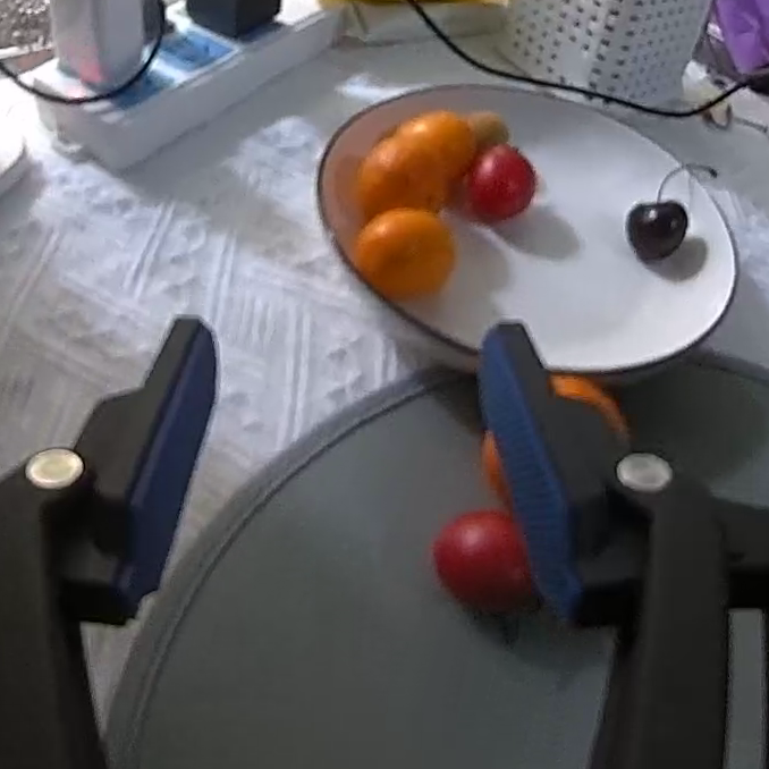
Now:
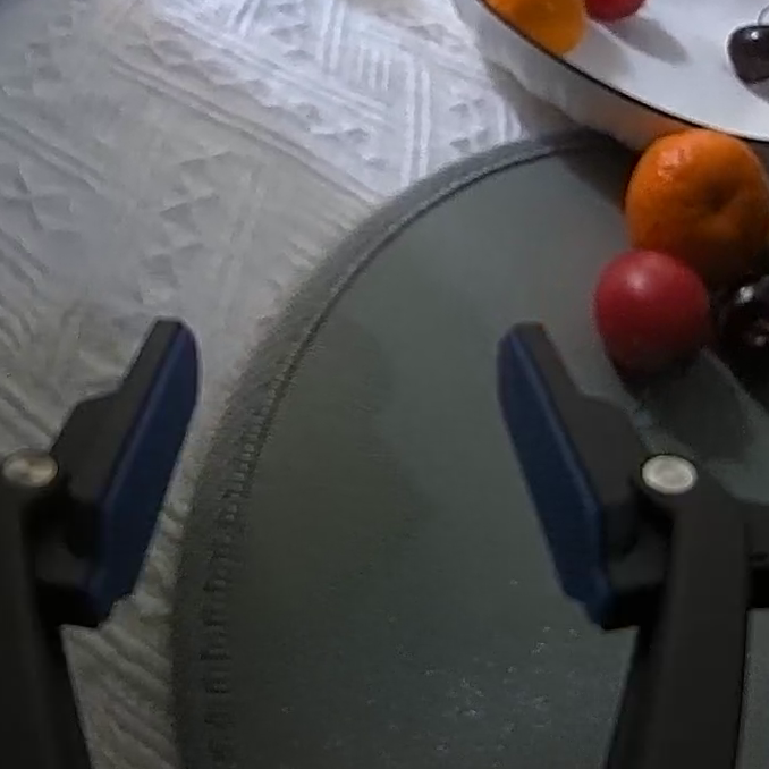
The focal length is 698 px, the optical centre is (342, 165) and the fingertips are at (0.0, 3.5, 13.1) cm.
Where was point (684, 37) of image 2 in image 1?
[580, 221]
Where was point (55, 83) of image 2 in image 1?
out of view
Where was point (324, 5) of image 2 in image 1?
[215, 251]
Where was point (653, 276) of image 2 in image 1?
[487, 533]
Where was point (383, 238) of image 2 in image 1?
[255, 506]
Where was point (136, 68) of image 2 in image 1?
[43, 344]
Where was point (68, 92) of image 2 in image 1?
out of view
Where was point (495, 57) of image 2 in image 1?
[369, 299]
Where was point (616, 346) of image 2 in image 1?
[455, 596]
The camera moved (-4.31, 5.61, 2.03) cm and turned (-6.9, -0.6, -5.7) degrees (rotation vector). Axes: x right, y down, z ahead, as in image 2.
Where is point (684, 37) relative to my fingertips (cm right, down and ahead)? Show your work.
Match in image 1: (580, 221)
Lens distortion: too large to triangulate
Depth ≈ 27.9 cm
Right of the camera ≈ 15.2 cm
Down from the camera ≈ -5.7 cm
From the fingertips = (right, down, depth) − fingertips = (15.2, -5.7, 27.9) − (0.0, 3.5, 13.1) = (15.2, -9.2, 14.8) cm
Between the fingers? no
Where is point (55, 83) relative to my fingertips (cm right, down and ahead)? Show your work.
Match in image 1: out of view, so can't triangulate
Depth ≈ 20.1 cm
Right of the camera ≈ -8.9 cm
Down from the camera ≈ -2.5 cm
From the fingertips = (right, down, depth) − fingertips = (-8.9, -2.5, 20.1) − (0.0, 3.5, 13.1) = (-8.9, -6.0, 7.0) cm
Between the fingers? no
